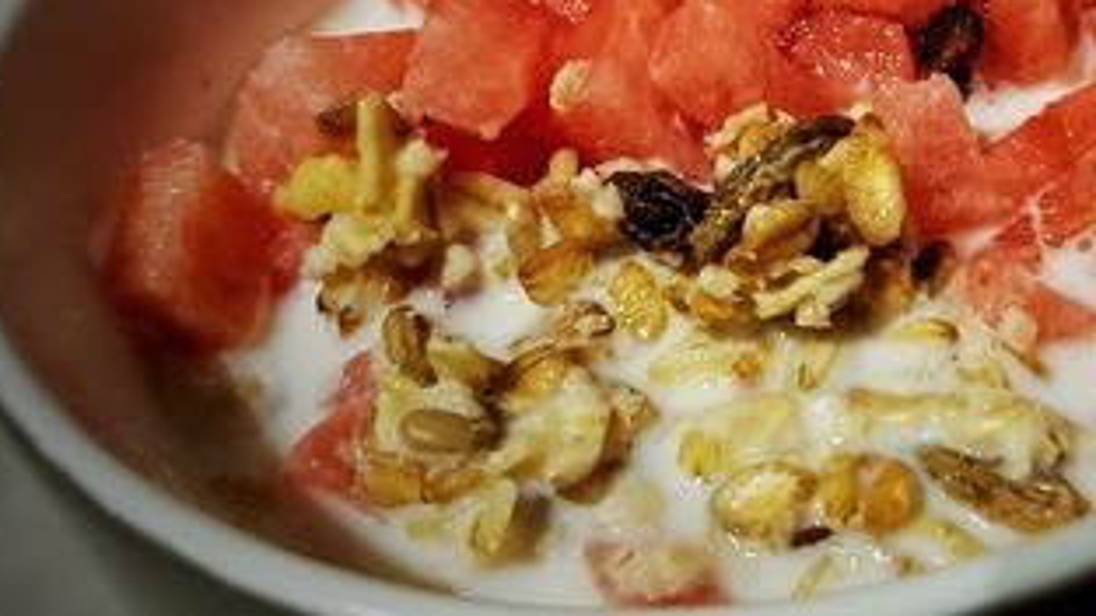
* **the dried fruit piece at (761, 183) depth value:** 22.3 centimeters.
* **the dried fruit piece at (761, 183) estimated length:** 1.8 centimeters.
